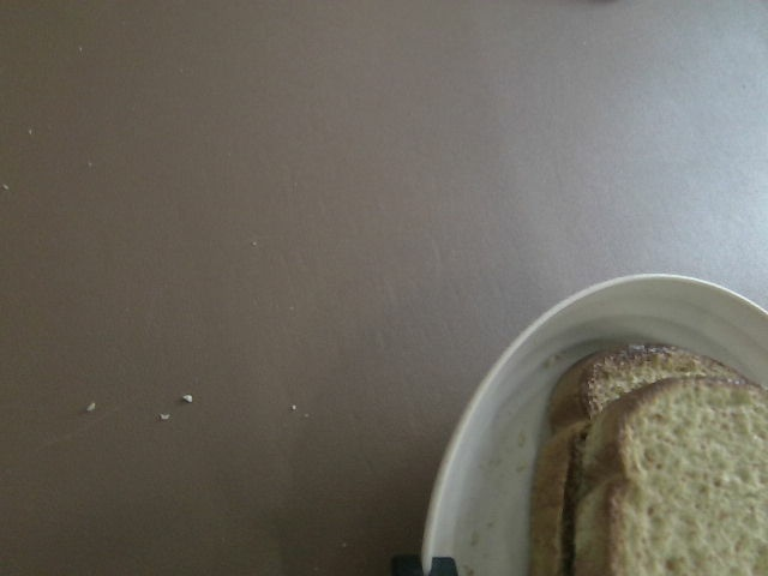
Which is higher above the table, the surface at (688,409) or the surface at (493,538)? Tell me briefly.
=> It's the surface at (688,409).
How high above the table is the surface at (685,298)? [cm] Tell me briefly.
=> Its height is 5.5 cm.
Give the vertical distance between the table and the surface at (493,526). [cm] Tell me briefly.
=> Its height is 3.9 cm.
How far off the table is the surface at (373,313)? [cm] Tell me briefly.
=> Its height is 0.0 cm.
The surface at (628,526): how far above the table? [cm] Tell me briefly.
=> Its height is 7.4 cm.
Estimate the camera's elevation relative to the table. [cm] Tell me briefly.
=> The camera is at 20.9 cm.
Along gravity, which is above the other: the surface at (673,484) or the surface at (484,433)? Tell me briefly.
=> It's the surface at (673,484).
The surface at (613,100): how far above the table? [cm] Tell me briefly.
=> Its height is 0.0 cm.
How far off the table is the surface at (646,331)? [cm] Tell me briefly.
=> It's 4.7 cm up.
